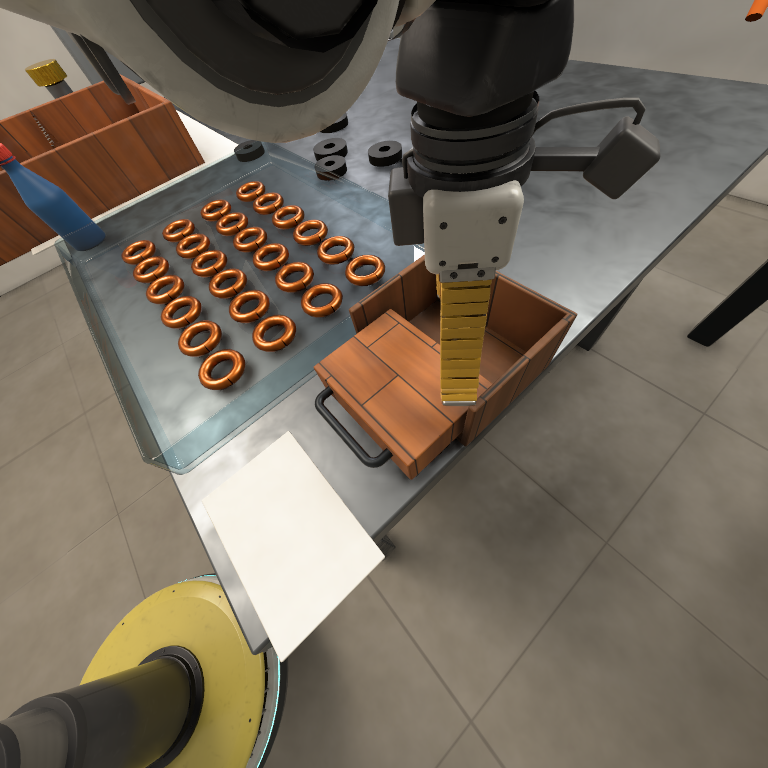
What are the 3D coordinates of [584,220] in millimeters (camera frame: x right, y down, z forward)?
(325, -265, 501)

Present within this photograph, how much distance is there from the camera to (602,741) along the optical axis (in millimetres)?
728

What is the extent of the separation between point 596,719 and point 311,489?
1003 mm

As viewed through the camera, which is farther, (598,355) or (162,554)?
(598,355)

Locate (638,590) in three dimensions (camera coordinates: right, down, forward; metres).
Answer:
(0.707, 0.573, 0.858)

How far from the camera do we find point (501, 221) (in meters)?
0.163

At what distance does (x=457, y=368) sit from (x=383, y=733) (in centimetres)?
104.8

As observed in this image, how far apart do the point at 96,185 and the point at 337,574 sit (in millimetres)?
973

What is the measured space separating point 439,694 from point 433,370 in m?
0.961

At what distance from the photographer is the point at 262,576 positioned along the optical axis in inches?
11.79

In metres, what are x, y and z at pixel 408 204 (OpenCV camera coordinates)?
(0.015, -0.108, 0.186)

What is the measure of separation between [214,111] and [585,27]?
2604 mm

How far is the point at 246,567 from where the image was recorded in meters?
0.305

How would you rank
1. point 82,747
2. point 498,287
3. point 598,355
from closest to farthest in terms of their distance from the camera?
1. point 498,287
2. point 82,747
3. point 598,355

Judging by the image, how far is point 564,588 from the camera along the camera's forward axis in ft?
2.894

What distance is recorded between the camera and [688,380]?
44.90 inches

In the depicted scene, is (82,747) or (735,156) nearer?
(82,747)

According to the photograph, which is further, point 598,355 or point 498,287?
point 598,355

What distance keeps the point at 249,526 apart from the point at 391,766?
0.907m

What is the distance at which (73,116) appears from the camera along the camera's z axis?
88.7 cm

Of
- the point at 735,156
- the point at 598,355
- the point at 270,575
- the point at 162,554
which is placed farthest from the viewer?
the point at 598,355

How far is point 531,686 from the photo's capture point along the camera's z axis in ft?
2.595

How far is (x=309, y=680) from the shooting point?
2.807 ft
